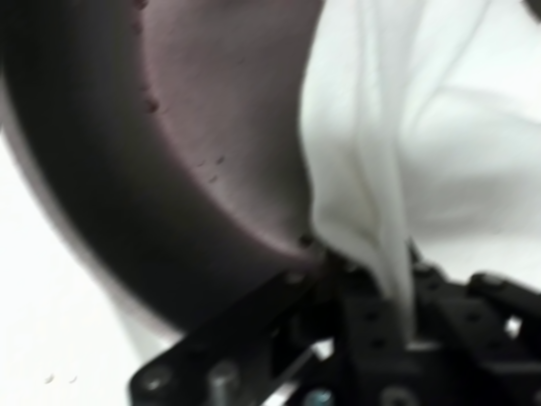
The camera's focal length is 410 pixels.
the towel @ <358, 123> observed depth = 5.5 inches
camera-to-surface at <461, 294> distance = 4.6 inches
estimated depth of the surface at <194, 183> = 8.2 inches
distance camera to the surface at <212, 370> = 3.4 inches
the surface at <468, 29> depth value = 6.8 inches
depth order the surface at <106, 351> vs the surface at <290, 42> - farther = The surface at <106, 351>
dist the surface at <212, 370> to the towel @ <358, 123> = 3.6 inches
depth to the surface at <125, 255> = 7.0 inches
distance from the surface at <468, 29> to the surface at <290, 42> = 3.0 inches
